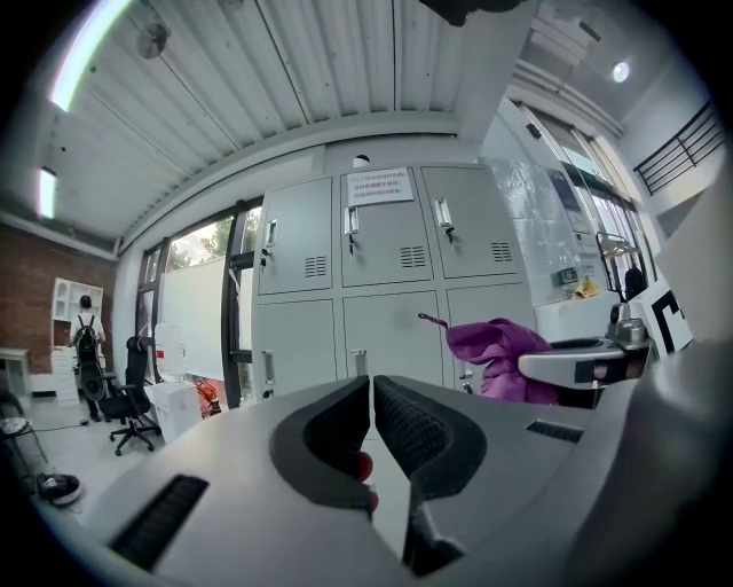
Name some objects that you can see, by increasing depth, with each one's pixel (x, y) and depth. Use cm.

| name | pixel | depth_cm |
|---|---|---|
| gray metal locker | [511, 302] | 42.7 |
| gray metal locker | [385, 334] | 45.3 |
| gray metal locker | [296, 341] | 47.5 |
| gray metal locker | [475, 231] | 47.5 |
| gray metal locker | [383, 243] | 49.6 |
| white paper sign | [365, 188] | 53.2 |
| gray metal locker | [297, 229] | 53.5 |

